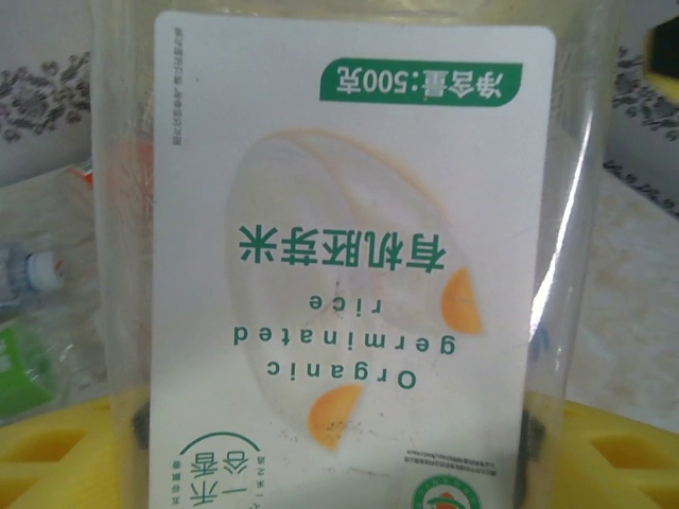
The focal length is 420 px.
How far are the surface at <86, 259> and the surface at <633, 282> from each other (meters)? Estimated: 0.567 m.
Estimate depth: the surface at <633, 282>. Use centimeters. 45.2 cm from the camera.
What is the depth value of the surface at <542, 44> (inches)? Its depth is about 2.4 in.
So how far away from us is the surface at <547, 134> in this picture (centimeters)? It's roughly 6.2 cm from the lens.
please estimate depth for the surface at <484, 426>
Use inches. It's about 2.5 in away.
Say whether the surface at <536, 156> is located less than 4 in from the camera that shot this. Yes.
